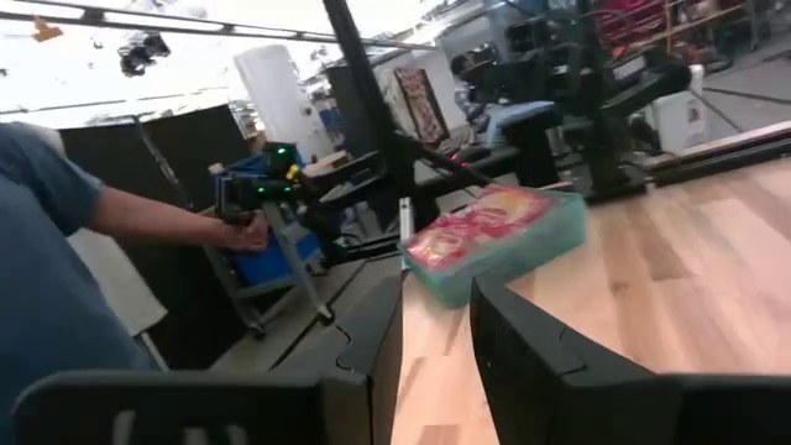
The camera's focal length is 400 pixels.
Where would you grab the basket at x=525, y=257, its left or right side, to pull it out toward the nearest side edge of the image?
right
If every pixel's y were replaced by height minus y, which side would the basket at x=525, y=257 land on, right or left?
right
